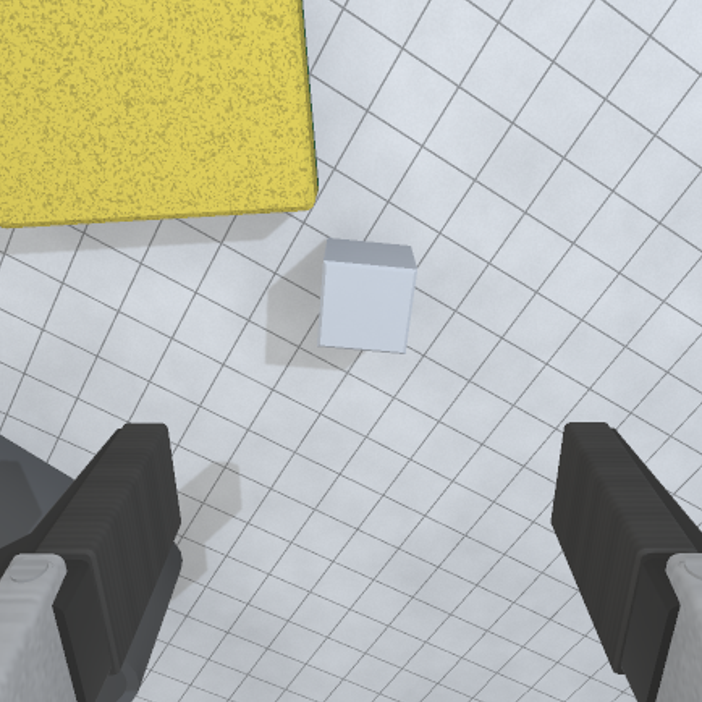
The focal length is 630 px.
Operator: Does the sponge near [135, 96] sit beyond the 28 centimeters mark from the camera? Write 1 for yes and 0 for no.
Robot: 0
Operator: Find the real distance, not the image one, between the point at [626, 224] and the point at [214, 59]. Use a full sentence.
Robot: The point at [214, 59] lies at a distance from the point at [626, 224] of about 15.7 centimeters.
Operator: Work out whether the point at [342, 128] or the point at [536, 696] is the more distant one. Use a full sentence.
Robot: From the camera's viewpoint, the farther of the point at [342, 128] and the point at [536, 696] is the point at [536, 696].
